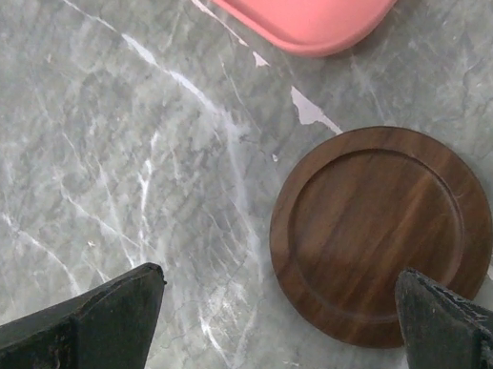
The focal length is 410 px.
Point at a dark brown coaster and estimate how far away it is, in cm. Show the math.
Pixel: (382, 212)
Edges: (286, 294), (471, 171)
Apparent span = √((471 − 286)² + (294 − 171)²) = 222 px
Real span ≈ 8.9 cm
Distance from the camera = focal length × real span / apparent span = 410 × 8.9 / 222 = 16.4 cm
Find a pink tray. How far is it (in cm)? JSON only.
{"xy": [313, 23], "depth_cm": 18.9}
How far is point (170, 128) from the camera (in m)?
0.214
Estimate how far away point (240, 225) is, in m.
0.194
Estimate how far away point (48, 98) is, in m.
0.247
